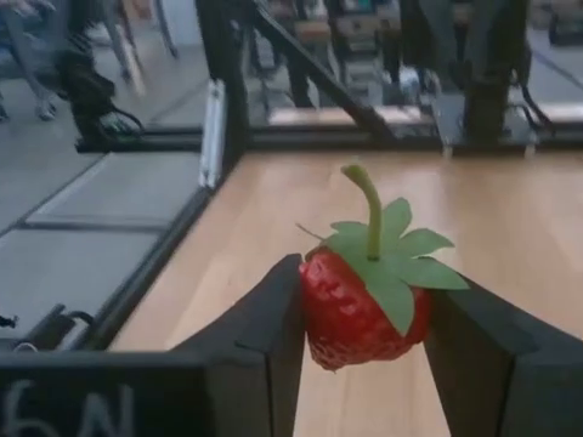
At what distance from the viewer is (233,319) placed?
0.230 feet

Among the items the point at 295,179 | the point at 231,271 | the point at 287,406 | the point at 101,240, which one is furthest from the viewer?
the point at 101,240

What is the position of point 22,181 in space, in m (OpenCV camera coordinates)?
(-1.821, -0.252, 2.790)

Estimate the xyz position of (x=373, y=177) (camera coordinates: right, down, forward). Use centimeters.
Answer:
(10.9, -5.4, 51.6)

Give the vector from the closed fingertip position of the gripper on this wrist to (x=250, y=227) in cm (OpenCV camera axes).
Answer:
(-6.3, -0.8, 33.9)

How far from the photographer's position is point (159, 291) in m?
0.374

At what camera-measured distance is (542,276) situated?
331 millimetres

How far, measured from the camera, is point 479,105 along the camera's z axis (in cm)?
51.4

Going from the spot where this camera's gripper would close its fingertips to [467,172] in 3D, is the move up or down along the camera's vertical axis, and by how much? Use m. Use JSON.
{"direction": "up", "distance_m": 0.078}

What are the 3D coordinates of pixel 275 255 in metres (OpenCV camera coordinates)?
(-0.016, 0.037, 0.401)

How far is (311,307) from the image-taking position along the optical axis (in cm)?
8.7

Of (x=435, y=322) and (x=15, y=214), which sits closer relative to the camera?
(x=435, y=322)

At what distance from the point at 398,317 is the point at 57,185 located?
9.914 ft

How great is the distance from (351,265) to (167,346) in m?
0.271

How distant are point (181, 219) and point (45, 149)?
337.0 centimetres

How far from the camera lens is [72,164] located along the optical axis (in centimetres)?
294.4

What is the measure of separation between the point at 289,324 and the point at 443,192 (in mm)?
434

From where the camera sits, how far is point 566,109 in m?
0.609

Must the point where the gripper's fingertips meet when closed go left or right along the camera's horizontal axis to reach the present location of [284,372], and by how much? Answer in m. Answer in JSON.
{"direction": "left", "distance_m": 0.019}

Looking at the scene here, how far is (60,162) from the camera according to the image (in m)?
3.003

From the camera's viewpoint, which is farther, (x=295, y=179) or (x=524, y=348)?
(x=295, y=179)

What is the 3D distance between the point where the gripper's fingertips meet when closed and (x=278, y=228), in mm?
334

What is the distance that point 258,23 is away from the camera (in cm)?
53.0

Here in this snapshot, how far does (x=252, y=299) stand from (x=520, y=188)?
0.471 m

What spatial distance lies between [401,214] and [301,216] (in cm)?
35.8

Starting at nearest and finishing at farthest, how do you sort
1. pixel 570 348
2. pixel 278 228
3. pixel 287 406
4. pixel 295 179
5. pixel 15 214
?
pixel 570 348 → pixel 287 406 → pixel 278 228 → pixel 295 179 → pixel 15 214

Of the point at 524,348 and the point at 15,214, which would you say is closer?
the point at 524,348
